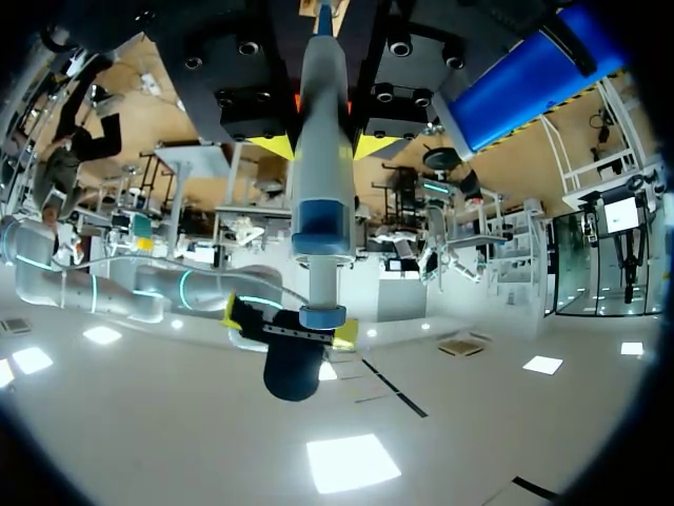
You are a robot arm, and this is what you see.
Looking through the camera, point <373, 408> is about 1.82 m away.
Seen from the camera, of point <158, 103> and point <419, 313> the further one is point <419, 313>.
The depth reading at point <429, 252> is 2.91 m.
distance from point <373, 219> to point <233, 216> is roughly 3.69 m
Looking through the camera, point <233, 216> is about 1.77 m away.
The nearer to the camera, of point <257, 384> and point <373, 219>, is point <257, 384>.
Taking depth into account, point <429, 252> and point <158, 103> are 3.52 m apart.
